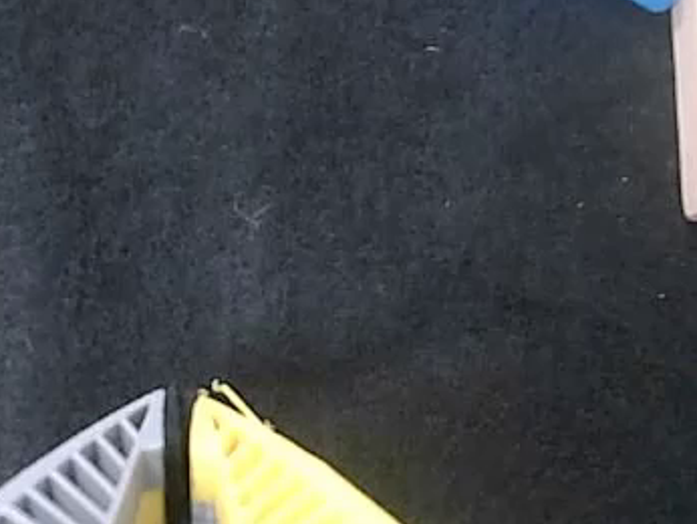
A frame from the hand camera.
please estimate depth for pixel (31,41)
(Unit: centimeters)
13.6
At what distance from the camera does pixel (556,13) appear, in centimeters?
14.5
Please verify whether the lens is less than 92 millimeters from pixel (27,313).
No.
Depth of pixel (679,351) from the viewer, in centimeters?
14.0
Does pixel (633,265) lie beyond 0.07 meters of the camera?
Yes.
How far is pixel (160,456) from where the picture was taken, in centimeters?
11.2
